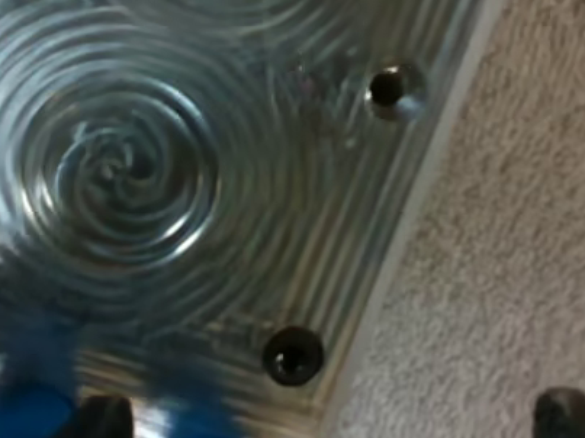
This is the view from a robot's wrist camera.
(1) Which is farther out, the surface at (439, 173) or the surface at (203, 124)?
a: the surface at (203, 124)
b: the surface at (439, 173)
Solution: b
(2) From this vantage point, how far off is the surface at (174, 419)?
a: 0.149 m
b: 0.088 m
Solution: a
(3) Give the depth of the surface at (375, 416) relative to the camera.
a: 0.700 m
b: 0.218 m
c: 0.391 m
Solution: b
